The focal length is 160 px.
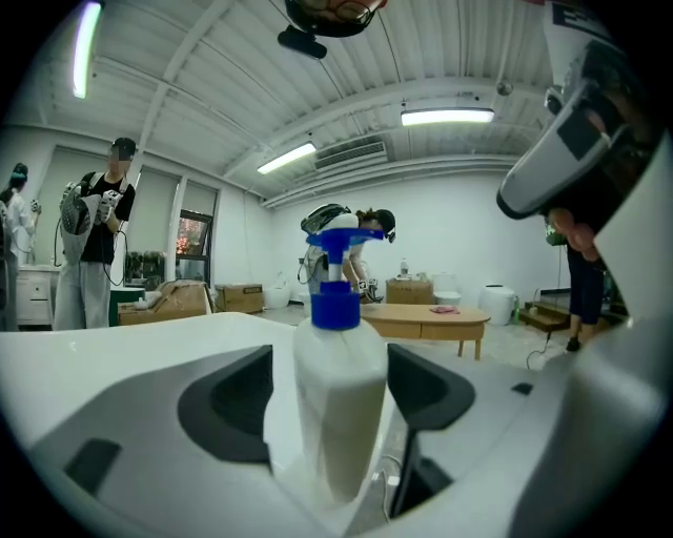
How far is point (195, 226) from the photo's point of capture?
245.9 cm

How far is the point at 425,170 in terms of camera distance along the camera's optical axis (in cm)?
236.0

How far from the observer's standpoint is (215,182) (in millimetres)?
2560

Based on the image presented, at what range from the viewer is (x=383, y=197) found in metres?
2.784

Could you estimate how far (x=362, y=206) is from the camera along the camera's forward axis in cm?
296.6

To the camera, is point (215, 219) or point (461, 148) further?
point (215, 219)

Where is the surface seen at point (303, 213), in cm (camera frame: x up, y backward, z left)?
(130.9, -356.6, 76.6)

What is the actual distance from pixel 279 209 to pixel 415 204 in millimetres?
3265

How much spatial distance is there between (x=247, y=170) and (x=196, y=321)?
3.322 meters

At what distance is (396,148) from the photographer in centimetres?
224.8

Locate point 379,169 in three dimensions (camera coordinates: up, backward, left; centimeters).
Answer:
(170.1, -238.8, -73.2)

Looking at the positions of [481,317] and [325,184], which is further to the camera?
[325,184]

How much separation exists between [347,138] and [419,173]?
1402 mm

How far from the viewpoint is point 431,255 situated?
243.3 centimetres

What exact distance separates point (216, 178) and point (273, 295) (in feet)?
9.170

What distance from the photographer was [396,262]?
2689mm

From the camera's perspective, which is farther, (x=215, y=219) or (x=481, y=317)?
(x=215, y=219)
